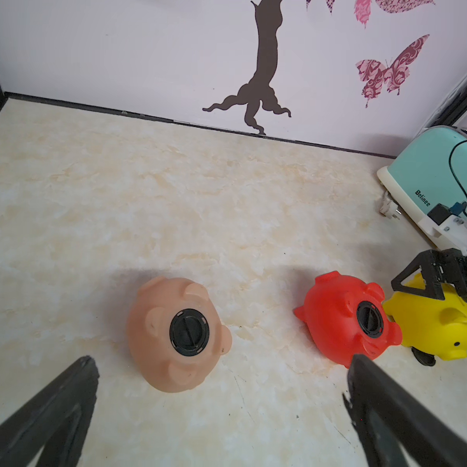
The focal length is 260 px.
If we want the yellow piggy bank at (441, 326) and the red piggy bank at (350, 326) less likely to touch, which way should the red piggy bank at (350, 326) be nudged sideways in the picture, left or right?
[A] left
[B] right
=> A
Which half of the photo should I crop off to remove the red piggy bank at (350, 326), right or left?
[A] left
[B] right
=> B
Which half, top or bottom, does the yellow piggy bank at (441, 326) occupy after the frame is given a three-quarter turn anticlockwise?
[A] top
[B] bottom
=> B
